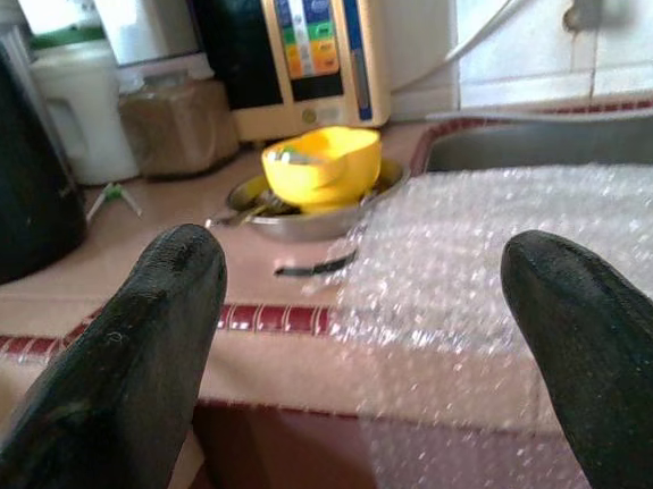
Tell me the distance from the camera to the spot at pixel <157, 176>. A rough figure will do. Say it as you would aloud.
sixty-three centimetres
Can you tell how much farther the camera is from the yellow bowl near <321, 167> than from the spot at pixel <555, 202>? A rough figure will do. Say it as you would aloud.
five centimetres
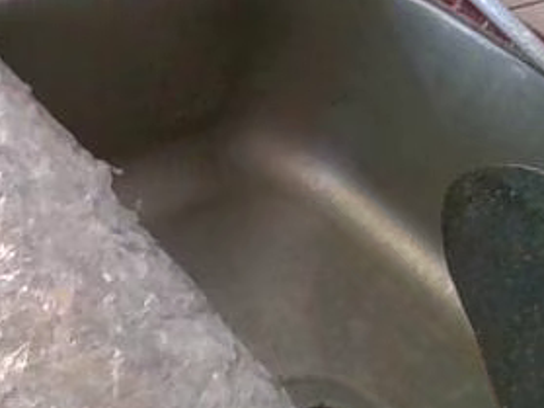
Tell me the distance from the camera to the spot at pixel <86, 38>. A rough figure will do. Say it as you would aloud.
thirty-five centimetres
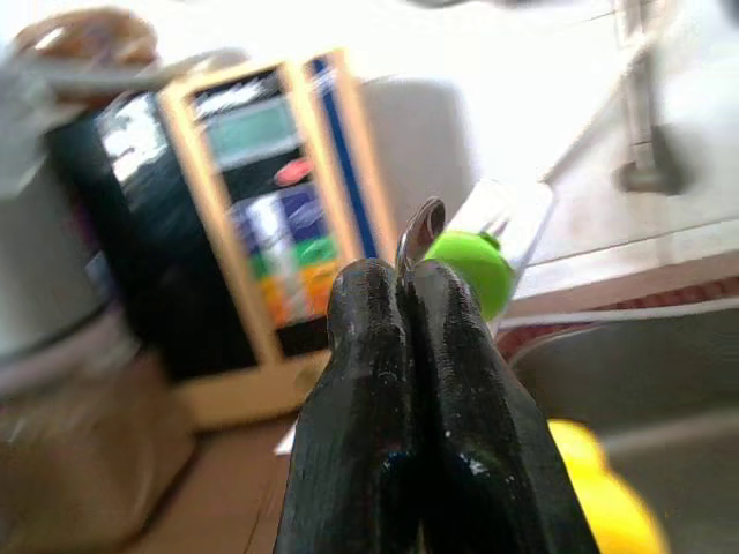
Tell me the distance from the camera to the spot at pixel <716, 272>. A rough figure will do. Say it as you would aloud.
forty-nine centimetres
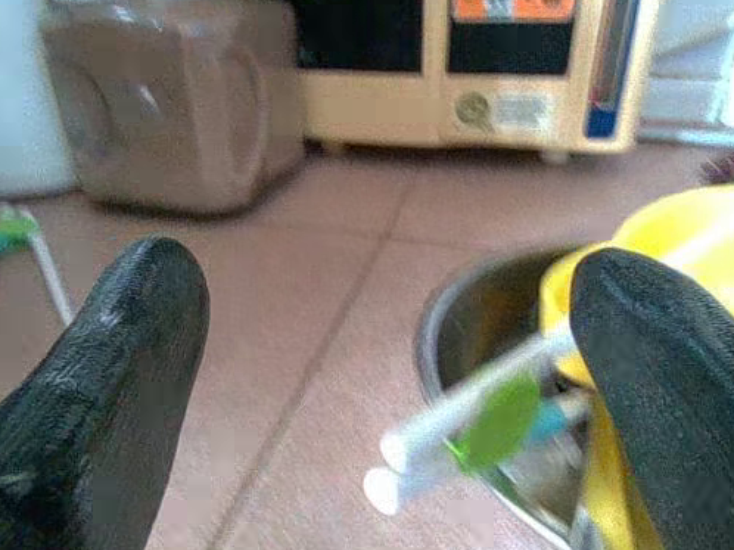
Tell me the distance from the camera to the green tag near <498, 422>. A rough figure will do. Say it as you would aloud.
fourteen centimetres
